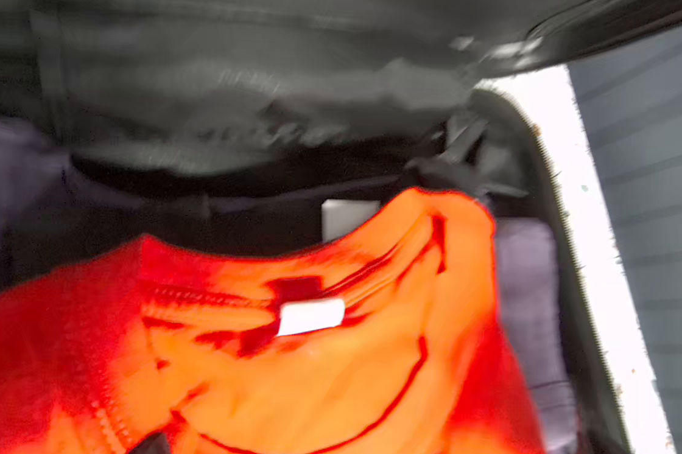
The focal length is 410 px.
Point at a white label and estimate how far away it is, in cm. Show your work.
Position in the image: (305, 316)
Opposite edges: (279, 319), (344, 313)
Size in the image = √((344 − 279)² + (319 − 313)²) = 65 px
Actual size ≈ 2.8 cm
Distance = focal length × actual size / size in the image = 410 × 2.8 / 65 = 17.7 cm
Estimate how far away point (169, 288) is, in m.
0.16
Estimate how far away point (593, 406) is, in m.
0.29
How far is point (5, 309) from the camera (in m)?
0.13
